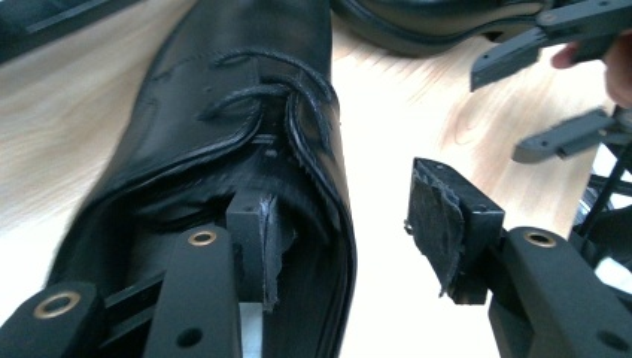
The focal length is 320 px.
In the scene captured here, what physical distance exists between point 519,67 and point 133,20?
232 mm

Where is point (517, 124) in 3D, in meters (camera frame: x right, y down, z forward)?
(0.184, -0.050, 0.293)

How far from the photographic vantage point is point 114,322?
61 mm

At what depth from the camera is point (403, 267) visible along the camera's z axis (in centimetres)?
20.6

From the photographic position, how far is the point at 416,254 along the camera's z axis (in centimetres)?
21.3

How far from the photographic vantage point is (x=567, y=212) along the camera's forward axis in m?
0.280

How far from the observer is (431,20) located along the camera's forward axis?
23.8 cm

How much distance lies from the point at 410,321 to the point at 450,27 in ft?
0.716

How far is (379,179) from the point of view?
220 millimetres

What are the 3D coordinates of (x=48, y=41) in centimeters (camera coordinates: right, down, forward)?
(-14.1, -7.3, 16.9)

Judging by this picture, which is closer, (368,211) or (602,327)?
(602,327)

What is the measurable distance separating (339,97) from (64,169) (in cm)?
16.5

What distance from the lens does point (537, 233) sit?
0.232 ft

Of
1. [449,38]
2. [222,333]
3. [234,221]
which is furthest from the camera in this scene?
[449,38]

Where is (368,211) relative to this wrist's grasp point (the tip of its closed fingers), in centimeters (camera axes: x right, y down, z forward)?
(2.4, 1.9, 9.9)

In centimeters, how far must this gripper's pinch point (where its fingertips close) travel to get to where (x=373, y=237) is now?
10.4

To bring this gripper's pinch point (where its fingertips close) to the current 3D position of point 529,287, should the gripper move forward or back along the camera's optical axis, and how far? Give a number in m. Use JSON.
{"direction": "back", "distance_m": 0.053}

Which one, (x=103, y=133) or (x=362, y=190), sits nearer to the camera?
(x=103, y=133)

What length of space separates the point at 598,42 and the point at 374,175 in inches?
6.32

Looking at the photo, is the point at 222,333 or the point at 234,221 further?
the point at 234,221

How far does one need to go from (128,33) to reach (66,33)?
0.099ft

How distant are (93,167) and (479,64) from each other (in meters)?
0.214

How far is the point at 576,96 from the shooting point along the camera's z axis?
1.126 ft

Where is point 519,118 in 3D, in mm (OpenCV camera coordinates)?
(187, -56, 296)

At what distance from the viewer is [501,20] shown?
272 millimetres

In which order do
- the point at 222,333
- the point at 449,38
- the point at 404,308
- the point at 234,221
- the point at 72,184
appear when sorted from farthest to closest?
the point at 449,38 > the point at 404,308 > the point at 72,184 > the point at 234,221 > the point at 222,333

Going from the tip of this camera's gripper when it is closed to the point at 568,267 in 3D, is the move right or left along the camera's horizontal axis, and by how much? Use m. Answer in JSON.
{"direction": "right", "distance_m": 0.038}
